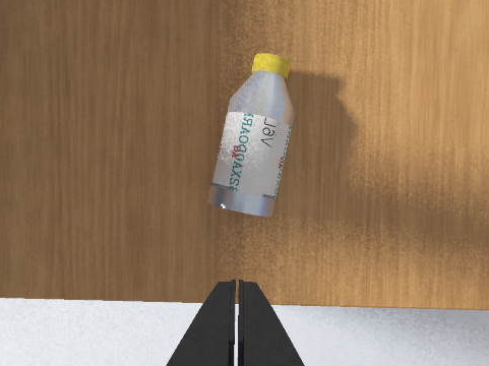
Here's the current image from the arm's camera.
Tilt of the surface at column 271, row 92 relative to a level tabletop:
33°
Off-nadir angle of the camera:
3°
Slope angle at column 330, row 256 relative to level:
0°
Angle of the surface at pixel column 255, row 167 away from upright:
77°
